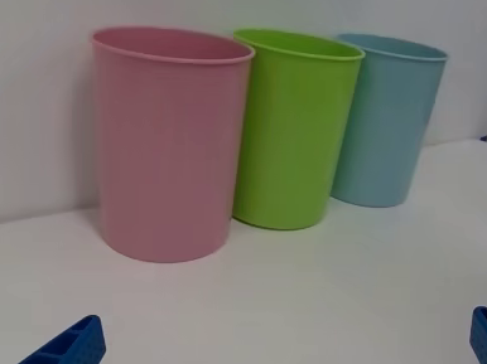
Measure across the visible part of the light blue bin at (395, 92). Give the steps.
Real size ≈ 24.2 cm
Edges: (386, 205), (393, 38)
Size in pixels = √((393 − 386)² + (205 − 38)²) = 167 px
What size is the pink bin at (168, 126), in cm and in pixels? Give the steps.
Real size ≈ 25.3 cm
Edges: (172, 29), (172, 261)
Size in pixels = 261 − 29 = 232 px
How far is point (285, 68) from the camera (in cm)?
51.9
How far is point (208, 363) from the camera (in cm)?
39.8
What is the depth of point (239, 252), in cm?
55.0
